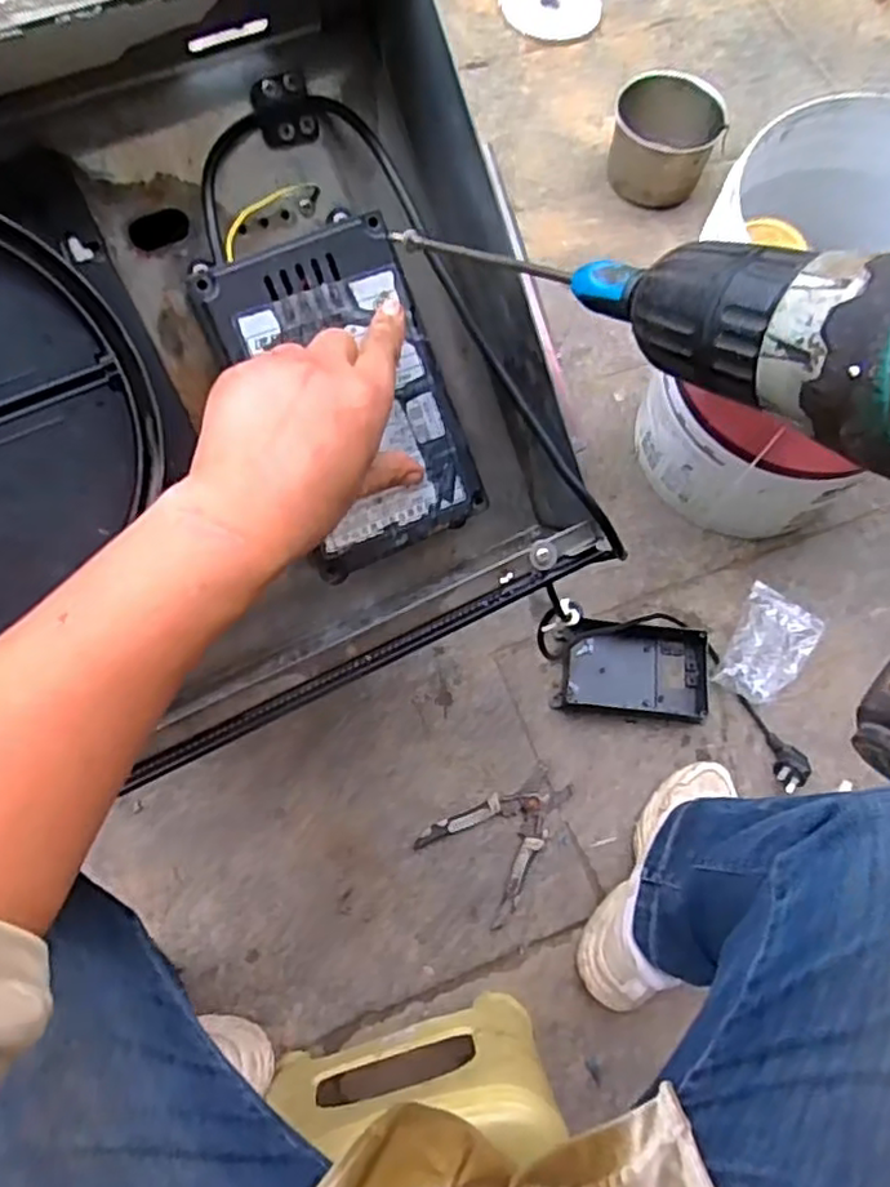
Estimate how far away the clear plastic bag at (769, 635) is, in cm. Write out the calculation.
Opposite edges: (792, 602), (741, 696)
Physical size across the line of sight ≈ 12.6 cm
Size in pixels = √((792 - 741)² + (696 - 602)²) = 107 px
Focal length ≈ 780 px
Depth = focal length × physical size / size in pixels = 780 × 12.6 / 107 = 91.9 cm
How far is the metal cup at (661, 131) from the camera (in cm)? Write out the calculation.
Opposite edges: (665, 69), (665, 210)
Physical size across the line of sight ≈ 20.9 cm
Size in pixels = 210 - 69 = 141 px
Depth = focal length × physical size / size in pixels = 780 × 20.9 / 141 = 115.6 cm
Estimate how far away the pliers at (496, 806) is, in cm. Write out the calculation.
Opposite edges: (412, 848), (571, 789)
Physical size across the line of sight ≈ 18.1 cm
Size in pixels = √((571 - 412)² + (848 - 789)²) = 170 px
Depth = focal length × physical size / size in pixels = 780 × 18.1 / 170 = 83.0 cm
